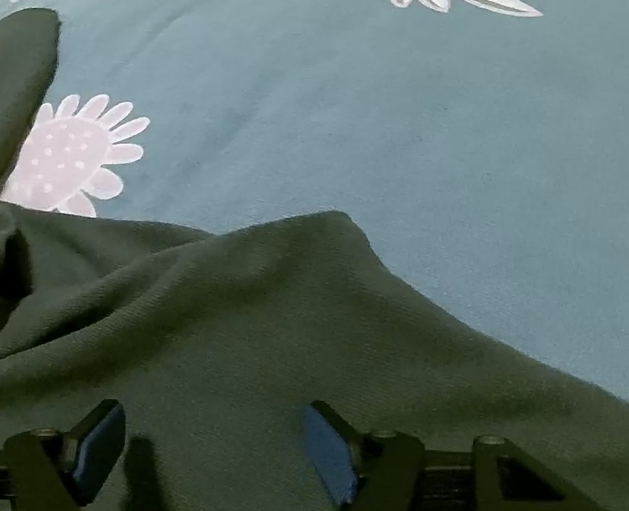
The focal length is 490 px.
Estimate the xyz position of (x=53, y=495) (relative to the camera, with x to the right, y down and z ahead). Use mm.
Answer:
(-41, 38, 63)

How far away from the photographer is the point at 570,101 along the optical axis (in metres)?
0.243

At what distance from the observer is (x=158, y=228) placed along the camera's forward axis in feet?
0.673

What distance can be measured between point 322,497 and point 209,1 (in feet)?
1.221

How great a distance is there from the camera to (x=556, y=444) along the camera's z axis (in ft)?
0.450

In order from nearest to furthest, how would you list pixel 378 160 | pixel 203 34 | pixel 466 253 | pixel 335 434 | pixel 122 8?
pixel 335 434 < pixel 466 253 < pixel 378 160 < pixel 203 34 < pixel 122 8

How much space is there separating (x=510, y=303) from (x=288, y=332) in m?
0.089

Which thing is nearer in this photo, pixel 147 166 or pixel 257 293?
pixel 257 293

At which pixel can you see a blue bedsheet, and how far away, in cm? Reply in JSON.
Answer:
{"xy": [365, 80], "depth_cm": 26.8}

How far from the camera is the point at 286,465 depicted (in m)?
0.149

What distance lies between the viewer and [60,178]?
0.257m

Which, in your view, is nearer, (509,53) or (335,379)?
(335,379)

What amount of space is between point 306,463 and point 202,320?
67 millimetres

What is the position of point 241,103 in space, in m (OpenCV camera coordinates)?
(-0.040, -0.089, 0.271)

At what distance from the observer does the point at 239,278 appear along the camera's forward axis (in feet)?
0.606

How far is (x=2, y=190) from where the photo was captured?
261 millimetres

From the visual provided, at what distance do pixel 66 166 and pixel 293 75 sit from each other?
0.486ft

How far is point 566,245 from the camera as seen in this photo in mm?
193
